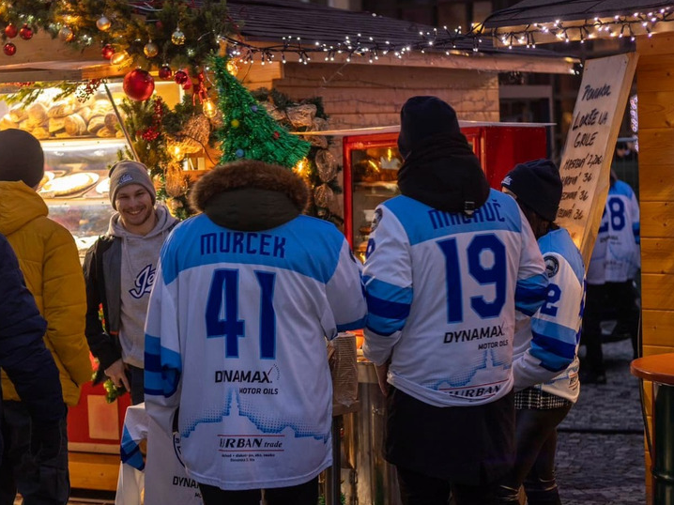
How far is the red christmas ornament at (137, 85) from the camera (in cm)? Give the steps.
Edges: (139, 68), (139, 102)
Physical span ~ 17.8 cm
Span in the image = 102 - 68 = 34 px
Focal length ~ 1310 px
Distance from the camera = focal length * physical span / span in the image = 1310 * 17.8 / 34 = 685.8 cm
